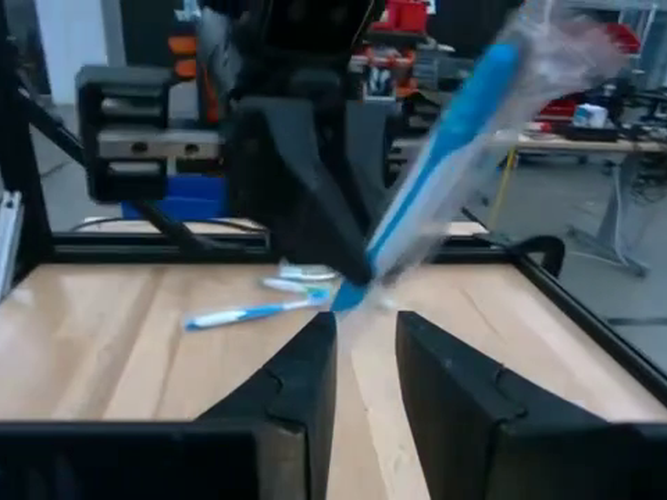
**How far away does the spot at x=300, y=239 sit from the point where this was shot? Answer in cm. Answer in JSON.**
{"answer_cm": 18.1}

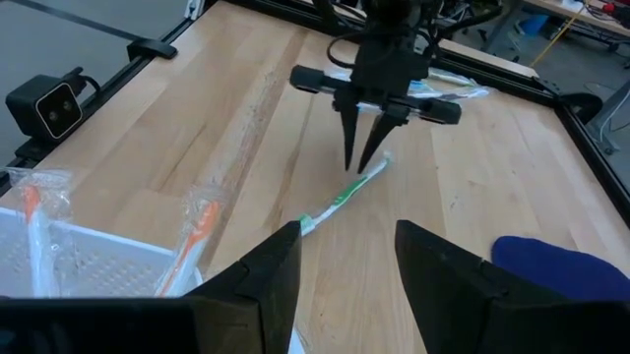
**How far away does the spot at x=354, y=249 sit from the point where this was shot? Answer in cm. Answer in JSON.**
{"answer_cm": 32.1}

